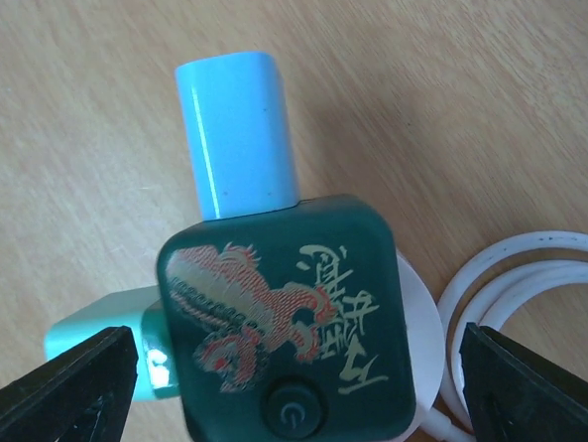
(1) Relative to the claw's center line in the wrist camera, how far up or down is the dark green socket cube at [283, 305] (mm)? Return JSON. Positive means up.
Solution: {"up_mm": 15}
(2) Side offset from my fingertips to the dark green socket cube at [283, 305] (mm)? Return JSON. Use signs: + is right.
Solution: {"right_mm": -3}
